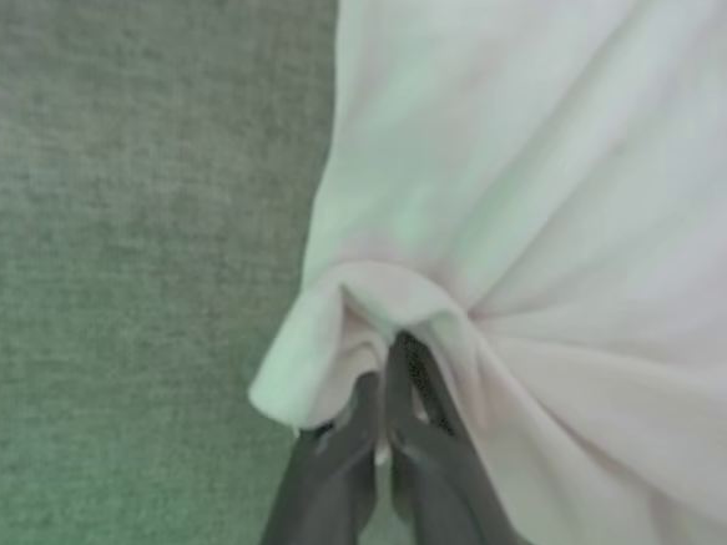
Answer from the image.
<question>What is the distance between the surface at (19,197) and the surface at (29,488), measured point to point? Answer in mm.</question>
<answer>41 mm or so.</answer>
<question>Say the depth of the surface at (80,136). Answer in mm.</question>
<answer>Roughly 72 mm from the viewpoint.</answer>
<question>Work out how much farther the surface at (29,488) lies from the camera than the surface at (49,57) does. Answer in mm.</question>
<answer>Roughly 20 mm.</answer>
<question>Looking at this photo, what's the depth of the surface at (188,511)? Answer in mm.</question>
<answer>That's 98 mm.</answer>
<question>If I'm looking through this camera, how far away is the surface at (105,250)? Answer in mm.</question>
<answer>It's about 79 mm away.</answer>
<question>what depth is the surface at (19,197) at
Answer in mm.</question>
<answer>Maybe 73 mm.</answer>
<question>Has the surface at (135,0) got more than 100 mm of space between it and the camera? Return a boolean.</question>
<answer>false</answer>
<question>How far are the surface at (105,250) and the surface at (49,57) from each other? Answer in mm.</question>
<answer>It's about 24 mm.</answer>
